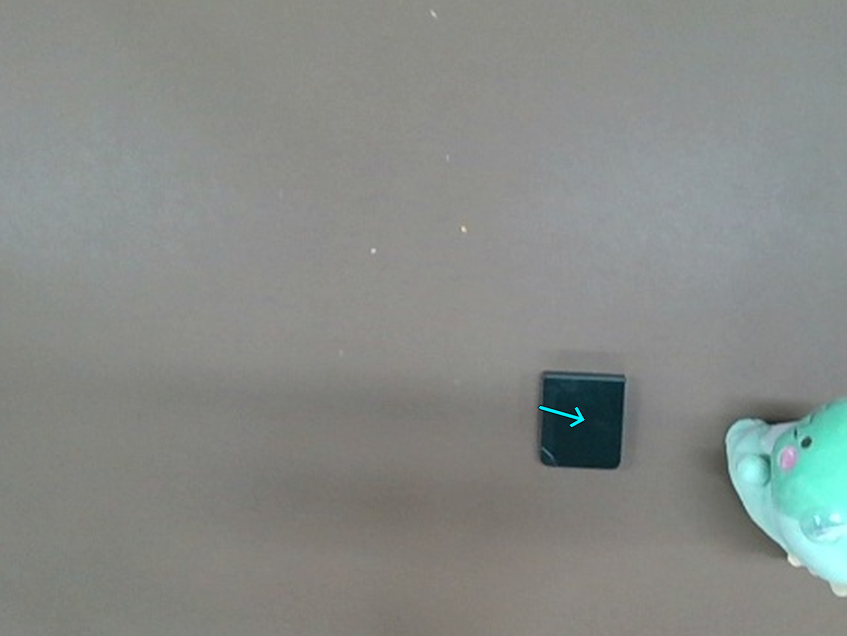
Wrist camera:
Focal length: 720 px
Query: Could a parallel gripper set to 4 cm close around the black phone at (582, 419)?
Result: no
